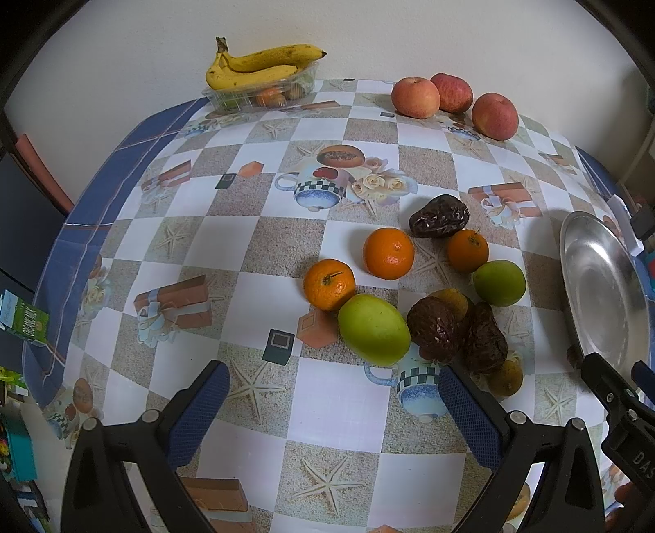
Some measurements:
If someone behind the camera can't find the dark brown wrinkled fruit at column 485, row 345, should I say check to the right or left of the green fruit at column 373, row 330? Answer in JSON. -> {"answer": "right"}
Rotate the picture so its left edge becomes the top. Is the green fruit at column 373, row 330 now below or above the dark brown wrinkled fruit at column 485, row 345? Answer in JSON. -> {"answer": "above"}
